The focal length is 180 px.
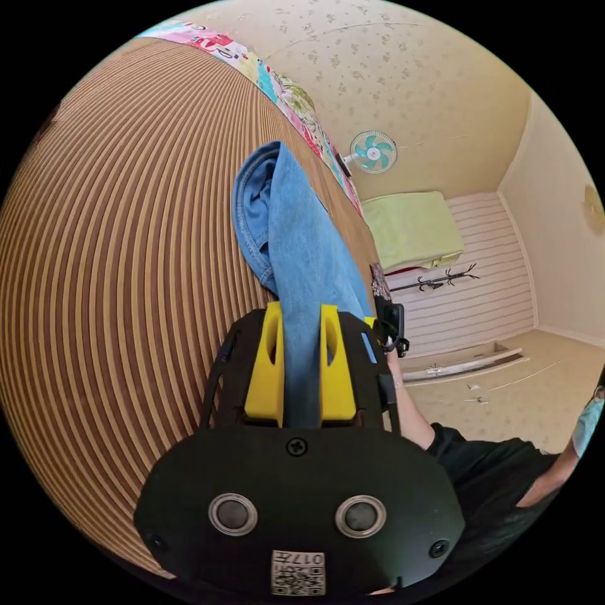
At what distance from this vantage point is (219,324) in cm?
11.5

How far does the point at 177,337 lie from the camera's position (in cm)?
8.7

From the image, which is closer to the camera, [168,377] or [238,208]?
[168,377]

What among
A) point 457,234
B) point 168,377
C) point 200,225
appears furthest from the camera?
point 457,234

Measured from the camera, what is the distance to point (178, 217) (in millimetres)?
95

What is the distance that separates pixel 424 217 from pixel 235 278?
2.210 m

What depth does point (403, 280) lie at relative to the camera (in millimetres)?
2035

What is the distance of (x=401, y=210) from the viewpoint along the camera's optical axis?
5.368 ft

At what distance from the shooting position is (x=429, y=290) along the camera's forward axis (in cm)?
193.2

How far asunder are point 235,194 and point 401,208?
2137mm

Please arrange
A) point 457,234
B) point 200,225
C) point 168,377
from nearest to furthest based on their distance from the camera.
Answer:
point 168,377 < point 200,225 < point 457,234

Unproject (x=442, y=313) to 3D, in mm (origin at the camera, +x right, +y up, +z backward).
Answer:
(1748, -53, -1889)

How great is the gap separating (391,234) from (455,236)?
0.765 meters

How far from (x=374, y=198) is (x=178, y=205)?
2206 mm

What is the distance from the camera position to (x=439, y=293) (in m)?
1.875

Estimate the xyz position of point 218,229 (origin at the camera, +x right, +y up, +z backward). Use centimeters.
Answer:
(-7.1, 6.5, -12.6)

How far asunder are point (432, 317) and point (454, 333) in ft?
1.311

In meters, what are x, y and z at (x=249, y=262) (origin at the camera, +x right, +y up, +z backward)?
(-0.049, 0.041, -0.149)

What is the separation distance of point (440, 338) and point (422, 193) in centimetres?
182.0

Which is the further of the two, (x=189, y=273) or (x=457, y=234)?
(x=457, y=234)

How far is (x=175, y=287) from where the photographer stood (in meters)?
0.091

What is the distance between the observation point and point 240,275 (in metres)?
0.140
